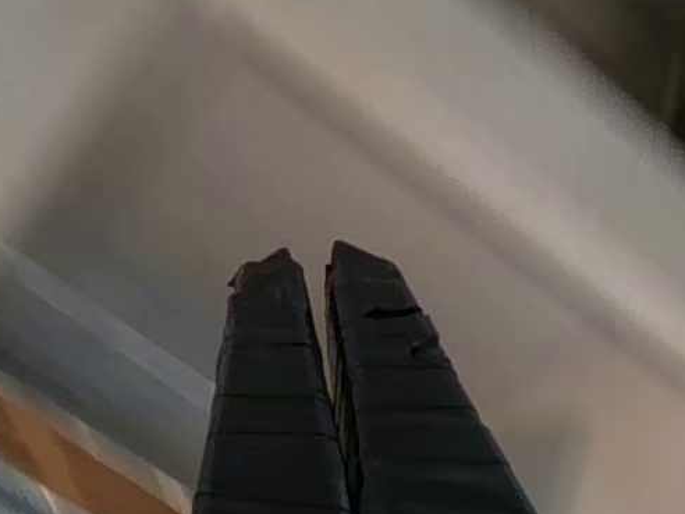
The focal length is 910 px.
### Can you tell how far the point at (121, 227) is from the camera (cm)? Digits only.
69.1

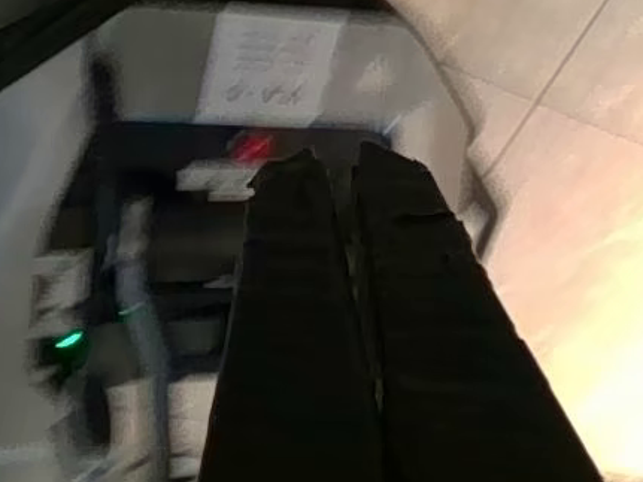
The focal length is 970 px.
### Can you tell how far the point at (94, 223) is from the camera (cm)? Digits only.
82.6

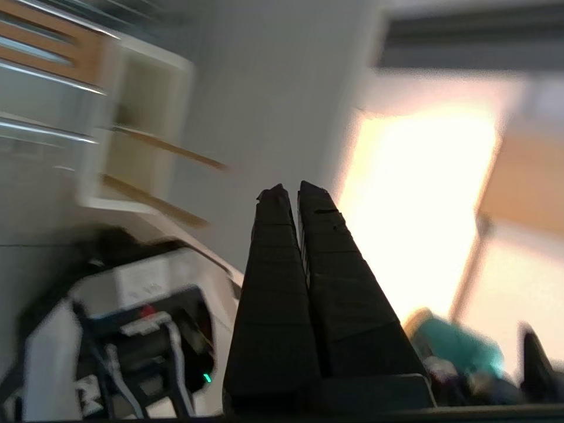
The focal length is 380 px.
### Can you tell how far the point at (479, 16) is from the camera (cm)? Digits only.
54.3

